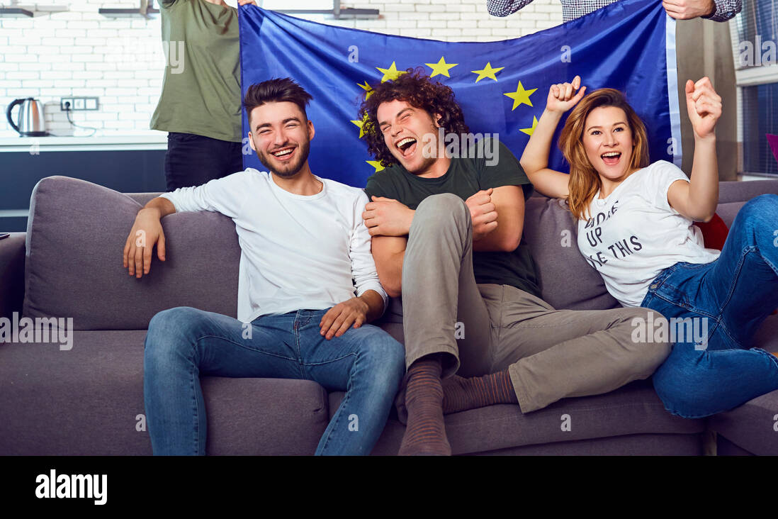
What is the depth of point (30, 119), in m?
4.76
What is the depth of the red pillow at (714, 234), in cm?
209.2
